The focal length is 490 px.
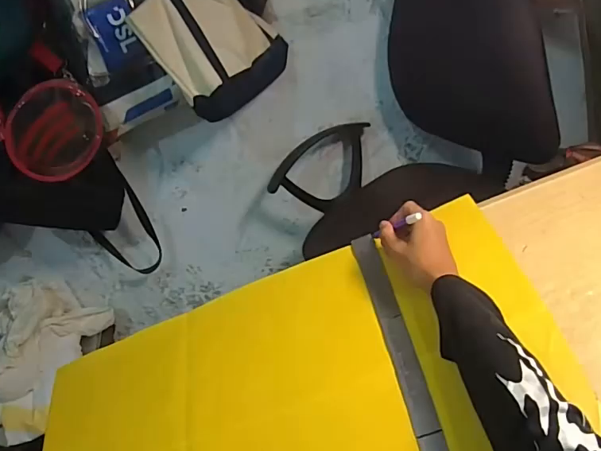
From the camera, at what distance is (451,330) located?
1.467 ft

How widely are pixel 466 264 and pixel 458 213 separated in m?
0.096

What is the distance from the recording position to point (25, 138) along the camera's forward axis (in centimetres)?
90.1

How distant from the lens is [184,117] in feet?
3.833

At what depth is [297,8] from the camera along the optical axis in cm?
105.9

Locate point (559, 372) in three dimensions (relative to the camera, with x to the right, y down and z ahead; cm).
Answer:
(25.1, 12.9, 40.6)

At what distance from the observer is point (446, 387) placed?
0.439m

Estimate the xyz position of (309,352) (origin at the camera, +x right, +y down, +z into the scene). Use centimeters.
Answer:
(1.2, 15.6, 59.0)

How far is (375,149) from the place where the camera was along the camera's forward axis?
129.8 centimetres

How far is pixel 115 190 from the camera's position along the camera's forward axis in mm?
1149

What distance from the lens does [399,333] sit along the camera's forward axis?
0.514m

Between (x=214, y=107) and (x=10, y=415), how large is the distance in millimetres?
1111

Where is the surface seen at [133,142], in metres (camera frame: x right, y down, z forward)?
(-0.419, -0.222, 1.185)

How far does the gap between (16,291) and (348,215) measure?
3.253ft

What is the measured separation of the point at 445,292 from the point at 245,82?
0.689 meters

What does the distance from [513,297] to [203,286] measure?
1.178 m

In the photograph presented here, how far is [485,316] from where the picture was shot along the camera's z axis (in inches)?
16.29

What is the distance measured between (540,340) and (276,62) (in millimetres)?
857
